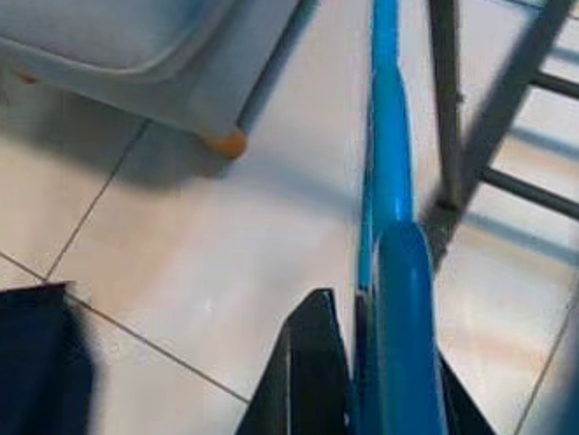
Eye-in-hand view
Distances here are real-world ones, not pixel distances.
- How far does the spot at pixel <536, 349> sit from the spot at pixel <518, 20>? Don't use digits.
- three hundred ninety-five millimetres
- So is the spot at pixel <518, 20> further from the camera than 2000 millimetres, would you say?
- no
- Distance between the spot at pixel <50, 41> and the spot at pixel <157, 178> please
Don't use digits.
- three hundred forty-seven millimetres
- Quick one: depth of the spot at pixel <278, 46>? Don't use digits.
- nine hundred thirty-three millimetres
